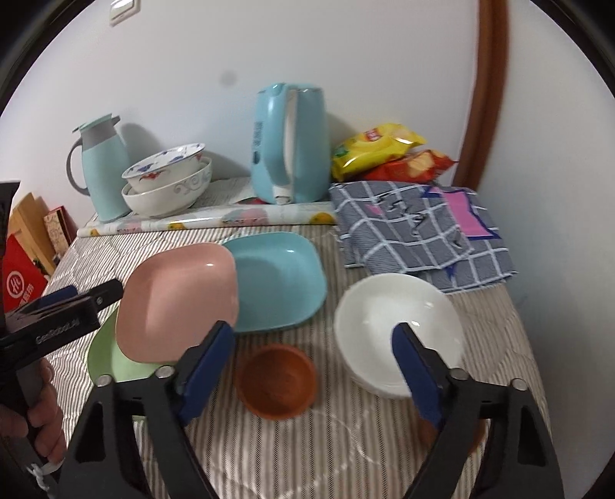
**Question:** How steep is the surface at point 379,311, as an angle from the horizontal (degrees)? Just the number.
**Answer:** 43

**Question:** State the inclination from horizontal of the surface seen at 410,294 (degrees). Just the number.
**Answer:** 54

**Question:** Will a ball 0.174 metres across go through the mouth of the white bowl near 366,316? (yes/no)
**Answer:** No.

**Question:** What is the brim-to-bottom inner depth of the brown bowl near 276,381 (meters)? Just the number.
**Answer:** 0.024

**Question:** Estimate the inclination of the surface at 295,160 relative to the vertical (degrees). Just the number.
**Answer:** 12

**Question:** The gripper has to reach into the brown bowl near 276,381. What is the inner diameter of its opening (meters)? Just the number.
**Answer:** 0.063

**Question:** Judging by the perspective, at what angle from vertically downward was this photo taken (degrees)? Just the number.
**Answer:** 46

